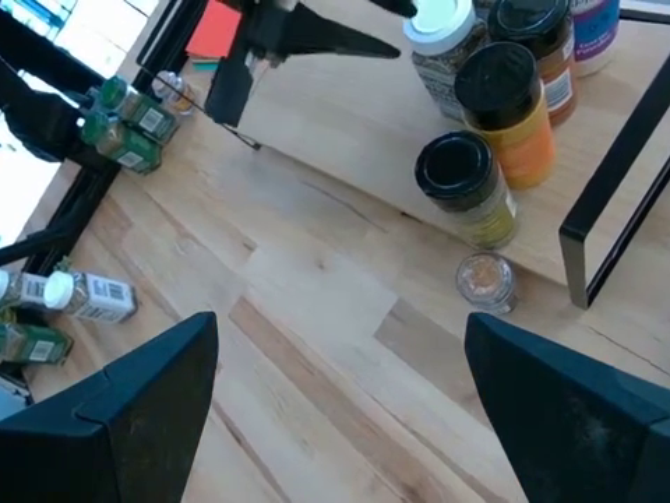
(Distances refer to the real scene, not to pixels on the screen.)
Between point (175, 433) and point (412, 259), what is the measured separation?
14.24 inches

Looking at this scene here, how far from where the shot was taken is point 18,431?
41 millimetres

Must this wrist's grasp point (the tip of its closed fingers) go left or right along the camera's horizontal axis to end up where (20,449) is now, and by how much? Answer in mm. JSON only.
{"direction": "left", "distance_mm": 32}

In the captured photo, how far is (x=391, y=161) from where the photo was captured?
1.354 ft

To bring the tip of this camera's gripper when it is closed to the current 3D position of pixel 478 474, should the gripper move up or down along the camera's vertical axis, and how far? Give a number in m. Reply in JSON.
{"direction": "down", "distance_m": 0.151}

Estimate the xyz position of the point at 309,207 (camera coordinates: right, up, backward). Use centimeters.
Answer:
(-3.0, 4.9, -50.0)

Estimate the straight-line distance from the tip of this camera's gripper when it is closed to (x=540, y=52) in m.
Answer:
0.245

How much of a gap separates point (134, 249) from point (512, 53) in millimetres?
549

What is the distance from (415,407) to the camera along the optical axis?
15.19 inches

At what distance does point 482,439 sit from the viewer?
35.6 centimetres

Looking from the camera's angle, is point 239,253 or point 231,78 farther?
point 239,253

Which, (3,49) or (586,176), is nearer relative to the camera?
(586,176)

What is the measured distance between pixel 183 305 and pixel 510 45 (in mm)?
448

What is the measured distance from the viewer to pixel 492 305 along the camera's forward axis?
13.63 inches

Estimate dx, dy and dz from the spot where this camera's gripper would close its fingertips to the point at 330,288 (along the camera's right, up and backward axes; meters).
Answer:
(-0.008, -0.019, -0.348)

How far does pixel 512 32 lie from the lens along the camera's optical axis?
0.272 m

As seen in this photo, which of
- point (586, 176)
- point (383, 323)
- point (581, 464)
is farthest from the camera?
point (383, 323)

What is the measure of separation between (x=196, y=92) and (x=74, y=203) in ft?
0.921

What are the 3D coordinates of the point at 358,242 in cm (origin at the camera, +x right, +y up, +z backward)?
(2.2, 0.9, -45.7)

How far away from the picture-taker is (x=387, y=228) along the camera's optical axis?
1.464 feet

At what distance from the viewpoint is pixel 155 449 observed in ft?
0.230

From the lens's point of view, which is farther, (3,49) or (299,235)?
(3,49)

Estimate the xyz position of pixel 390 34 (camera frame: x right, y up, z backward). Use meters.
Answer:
(0.054, 0.216, -0.453)

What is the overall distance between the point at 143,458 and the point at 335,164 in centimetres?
39.6

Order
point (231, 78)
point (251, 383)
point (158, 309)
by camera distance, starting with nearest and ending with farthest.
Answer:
point (231, 78)
point (251, 383)
point (158, 309)

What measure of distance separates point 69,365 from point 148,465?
68.2 centimetres

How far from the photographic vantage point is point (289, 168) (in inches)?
20.83
